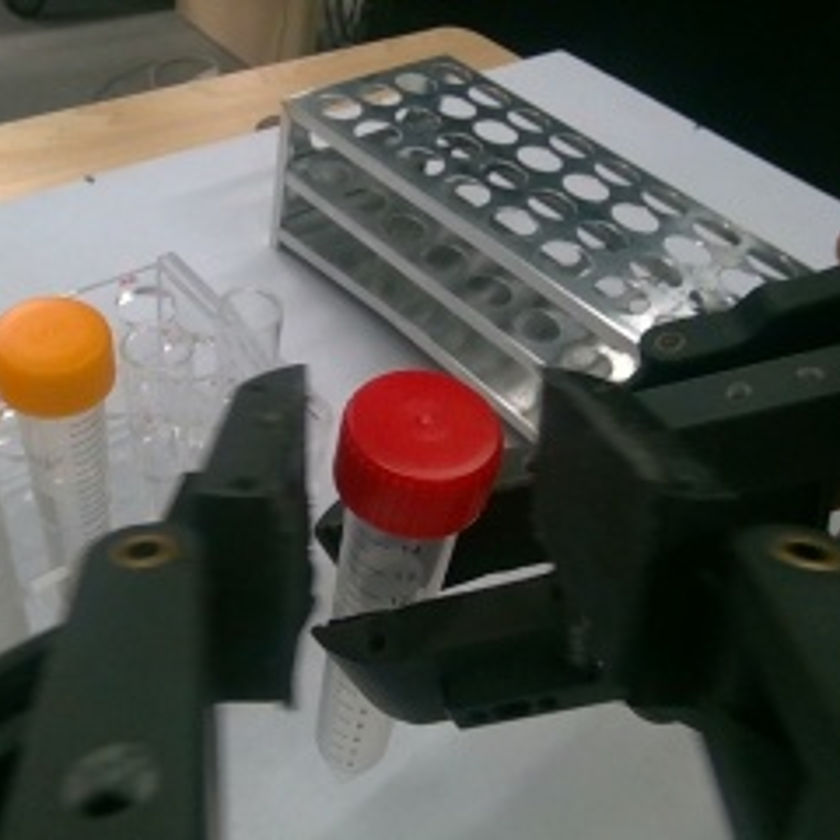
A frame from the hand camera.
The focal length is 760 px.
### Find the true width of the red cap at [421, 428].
2.1 cm

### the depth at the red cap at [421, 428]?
10.1 cm

